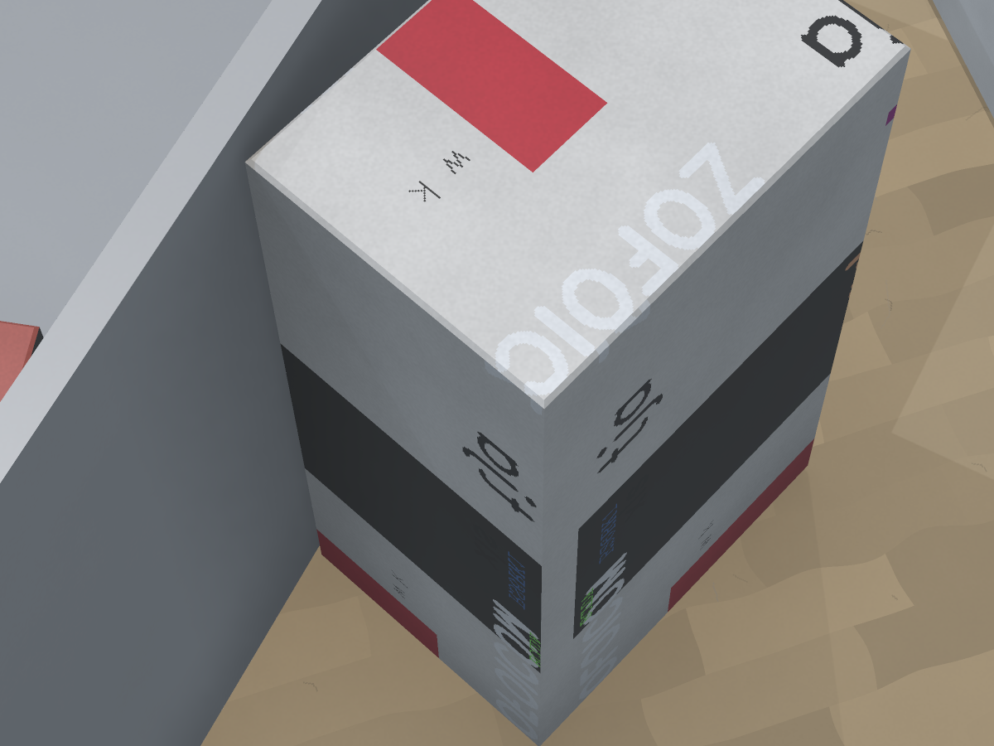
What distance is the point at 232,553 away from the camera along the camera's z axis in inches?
18.76

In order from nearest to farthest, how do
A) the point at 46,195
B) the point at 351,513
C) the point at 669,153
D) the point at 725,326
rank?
the point at 669,153, the point at 725,326, the point at 351,513, the point at 46,195

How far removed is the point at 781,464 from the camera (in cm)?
51.9

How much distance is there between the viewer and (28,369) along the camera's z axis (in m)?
0.36

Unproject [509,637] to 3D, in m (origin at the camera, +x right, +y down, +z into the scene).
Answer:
(0.002, 0.051, 0.469)

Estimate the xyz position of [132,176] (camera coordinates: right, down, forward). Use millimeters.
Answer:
(-86, -46, 574)

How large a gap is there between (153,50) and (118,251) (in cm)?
22.7

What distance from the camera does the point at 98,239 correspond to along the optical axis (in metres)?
0.57

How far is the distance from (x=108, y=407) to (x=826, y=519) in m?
0.20

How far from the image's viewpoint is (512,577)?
0.44m

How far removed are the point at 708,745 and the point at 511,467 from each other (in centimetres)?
13.8

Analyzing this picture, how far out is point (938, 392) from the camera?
0.55m

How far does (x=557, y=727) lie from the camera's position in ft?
1.69

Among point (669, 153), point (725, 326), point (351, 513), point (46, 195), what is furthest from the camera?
point (46, 195)

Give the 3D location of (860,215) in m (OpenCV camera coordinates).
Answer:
(0.065, -0.028, 0.438)

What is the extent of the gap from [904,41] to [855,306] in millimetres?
75

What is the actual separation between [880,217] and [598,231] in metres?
0.20

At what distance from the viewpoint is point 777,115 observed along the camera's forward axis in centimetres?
38.9

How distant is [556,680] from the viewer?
485 millimetres

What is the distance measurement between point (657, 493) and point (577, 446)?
0.06 metres

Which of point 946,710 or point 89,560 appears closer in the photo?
point 89,560

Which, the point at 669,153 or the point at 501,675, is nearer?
the point at 669,153

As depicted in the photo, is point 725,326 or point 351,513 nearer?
point 725,326
